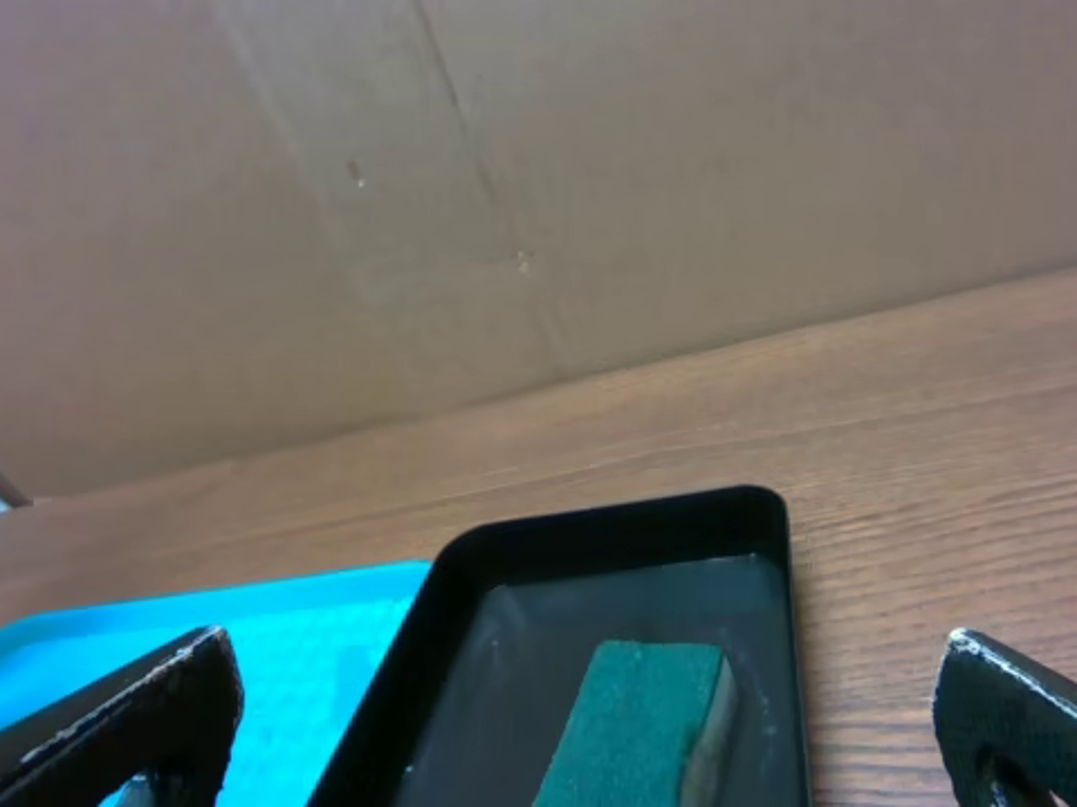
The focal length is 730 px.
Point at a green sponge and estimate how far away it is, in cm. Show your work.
Position in the image: (638, 758)
Edges: (568, 724), (730, 724)
Size in the image = 730 − 568 = 162 px
Real size ≈ 6.1 cm
Depth = focal length × real size ÷ size in the image = 730 × 6.1 ÷ 162 = 27.5 cm
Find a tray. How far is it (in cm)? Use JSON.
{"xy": [663, 570], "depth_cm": 38.2}
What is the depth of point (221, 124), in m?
0.587
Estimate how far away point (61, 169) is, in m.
0.629
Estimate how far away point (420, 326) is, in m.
0.660
